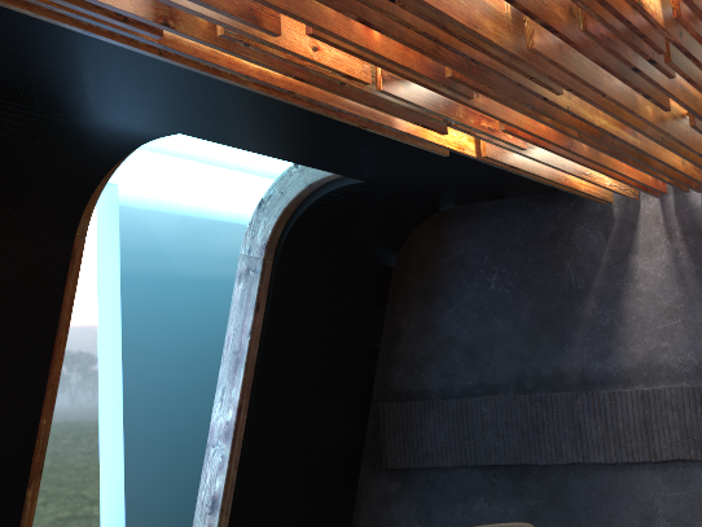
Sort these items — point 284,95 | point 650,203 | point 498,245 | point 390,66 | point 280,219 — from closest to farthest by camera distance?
point 390,66 < point 284,95 < point 280,219 < point 650,203 < point 498,245

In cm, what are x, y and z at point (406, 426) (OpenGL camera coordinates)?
(38, -113, -815)

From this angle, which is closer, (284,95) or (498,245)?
(284,95)

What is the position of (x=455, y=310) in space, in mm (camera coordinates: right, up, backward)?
(727, -316, -8039)

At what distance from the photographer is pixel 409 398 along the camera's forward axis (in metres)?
8.17

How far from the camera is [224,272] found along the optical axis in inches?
337

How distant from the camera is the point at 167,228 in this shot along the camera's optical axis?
26.3ft

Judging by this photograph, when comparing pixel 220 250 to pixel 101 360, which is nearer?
pixel 101 360

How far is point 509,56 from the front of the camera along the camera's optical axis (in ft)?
12.4

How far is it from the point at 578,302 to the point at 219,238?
2688mm

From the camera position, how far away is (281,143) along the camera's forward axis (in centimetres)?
548

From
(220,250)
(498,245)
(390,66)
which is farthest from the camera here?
(220,250)

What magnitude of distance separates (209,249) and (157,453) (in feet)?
5.09

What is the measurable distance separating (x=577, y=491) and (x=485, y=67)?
169 inches

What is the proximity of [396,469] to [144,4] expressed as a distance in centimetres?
553

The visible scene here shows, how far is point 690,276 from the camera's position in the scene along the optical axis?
7.26m

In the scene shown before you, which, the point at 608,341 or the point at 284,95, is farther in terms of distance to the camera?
the point at 608,341

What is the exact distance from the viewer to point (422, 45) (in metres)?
3.65

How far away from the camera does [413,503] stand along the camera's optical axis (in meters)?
8.11

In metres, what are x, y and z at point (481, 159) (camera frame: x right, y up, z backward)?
(0.65, 0.52, -5.66)

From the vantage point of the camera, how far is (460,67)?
3909 millimetres

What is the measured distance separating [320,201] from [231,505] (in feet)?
6.18

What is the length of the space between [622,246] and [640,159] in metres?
1.65
